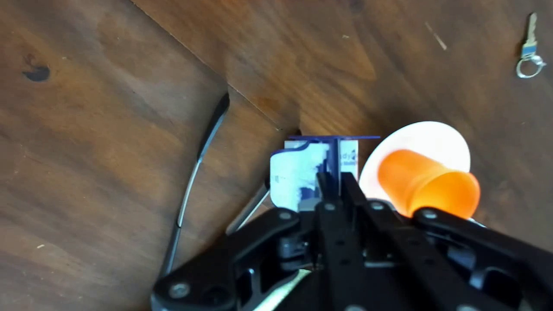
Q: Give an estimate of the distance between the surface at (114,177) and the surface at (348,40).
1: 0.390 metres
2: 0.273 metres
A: 2: 0.273 metres
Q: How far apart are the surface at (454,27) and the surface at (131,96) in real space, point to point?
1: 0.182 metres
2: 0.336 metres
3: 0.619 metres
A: 2: 0.336 metres
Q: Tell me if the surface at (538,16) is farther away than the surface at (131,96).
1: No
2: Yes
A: 2: Yes
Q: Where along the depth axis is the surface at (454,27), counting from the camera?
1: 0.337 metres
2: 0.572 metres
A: 1: 0.337 metres
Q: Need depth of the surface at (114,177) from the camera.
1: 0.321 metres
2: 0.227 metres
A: 1: 0.321 metres
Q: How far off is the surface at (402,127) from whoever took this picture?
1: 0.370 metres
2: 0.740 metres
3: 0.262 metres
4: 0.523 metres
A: 1: 0.370 metres
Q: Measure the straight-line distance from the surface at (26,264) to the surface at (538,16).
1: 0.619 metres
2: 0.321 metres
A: 1: 0.619 metres
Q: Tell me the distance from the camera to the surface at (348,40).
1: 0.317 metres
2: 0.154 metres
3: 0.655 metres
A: 1: 0.317 metres
